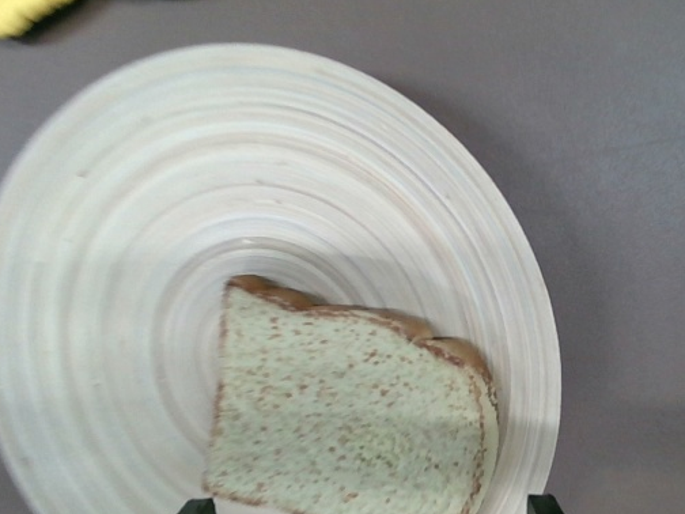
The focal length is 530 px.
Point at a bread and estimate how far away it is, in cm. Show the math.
Pixel: (356, 420)
Edge pixels: (218, 385), (495, 457)
Size in pixels = √((495 - 218)² + (457 - 385)²) = 286 px
Real size ≈ 14.0 cm
Distance = focal length × real size / size in pixels = 530 × 14.0 / 286 = 25.9 cm
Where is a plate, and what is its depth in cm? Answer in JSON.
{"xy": [208, 163], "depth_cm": 25.1}
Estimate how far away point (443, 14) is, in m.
0.246
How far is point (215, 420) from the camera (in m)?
0.267
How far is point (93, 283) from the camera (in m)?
0.277
